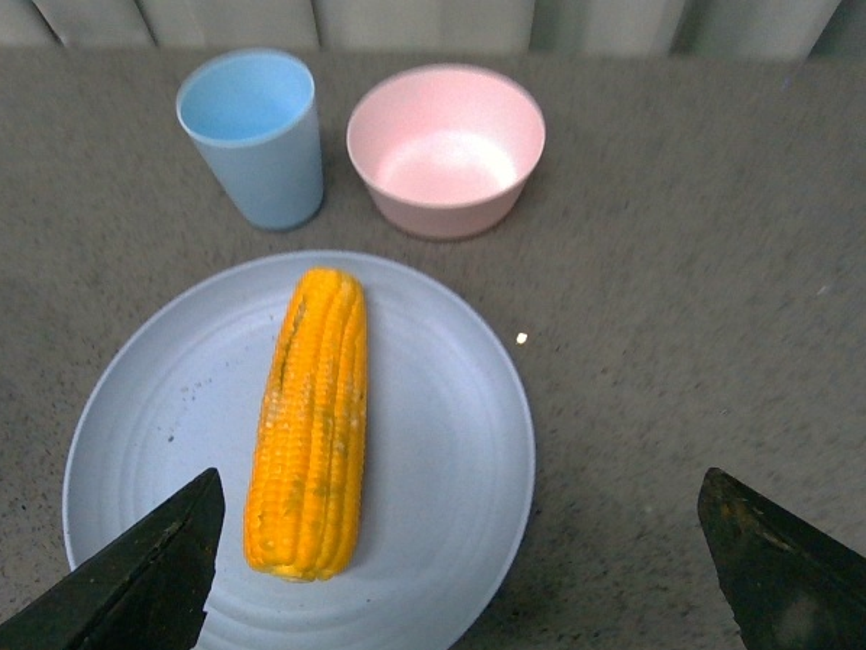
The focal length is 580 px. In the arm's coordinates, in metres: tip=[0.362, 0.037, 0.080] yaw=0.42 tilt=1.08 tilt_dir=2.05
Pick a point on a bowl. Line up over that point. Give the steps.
Bowl: pixel (446, 138)
Going straight down, the gripper lands at: (456, 612)
Error right in the image ≈ 0.004 m
Error up in the image ≈ 0.303 m
Image right, in the arm's axes = (cos(yaw), sin(yaw)) = (cos(0.42), sin(0.42)) = (0.913, 0.408)
Image up, in the arm's axes = (-sin(yaw), cos(yaw)) = (-0.408, 0.913)
Move = error right × image right + error up × image up = 0.004 × (0.913, 0.408) + 0.303 × (-0.408, 0.913) = (-0.120, 0.278) m
New position = tip + move = (0.362, 0.037) + (-0.120, 0.278) = (0.242, 0.315) m
Length of the move = √((-0.120)² + 0.278²) = 0.303 m
Lined up before moving (within 0.02 m)? 0.303 ≥ 0.02, so no
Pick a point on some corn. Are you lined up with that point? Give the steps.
Corn: pixel (304, 491)
Going straight down, the gripper lands at: (456, 612)
Error right in the image ≈ -0.060 m
Error up in the image ≈ 0.042 m
Image right, in the arm's axes = (cos(yaw), sin(yaw)) = (cos(0.42), sin(0.42)) = (0.913, 0.408)
Image up, in the arm's axes = (-sin(yaw), cos(yaw)) = (-0.408, 0.913)
Move = error right × image right + error up × image up = -0.060 × (0.913, 0.408) + 0.042 × (-0.408, 0.913) = (-0.072, 0.014) m
New position = tip + move = (0.362, 0.037) + (-0.072, 0.014) = (0.290, 0.051) m
Length of the move = √((-0.072)² + 0.014²) = 0.073 m
Lined up (within 0.02 m)? 0.073 ≥ 0.02, so no
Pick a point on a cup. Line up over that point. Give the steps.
Cup: pixel (246, 104)
Going straight down, the gripper lands at: (456, 612)
Error right in the image ≈ -0.116 m
Error up in the image ≈ 0.276 m
Image right, in the arm's axes = (cos(yaw), sin(yaw)) = (cos(0.42), sin(0.42)) = (0.913, 0.408)
Image up, in the arm's axes = (-sin(yaw), cos(yaw)) = (-0.408, 0.913)
Move = error right × image right + error up × image up = -0.116 × (0.913, 0.408) + 0.276 × (-0.408, 0.913) = (-0.219, 0.205) m
New position = tip + move = (0.362, 0.037) + (-0.219, 0.205) = (0.143, 0.242) m
Length of the move = √((-0.219)² + 0.205²) = 0.300 m
Lined up before moving (within 0.02 m)? 0.300 ≥ 0.02, so no
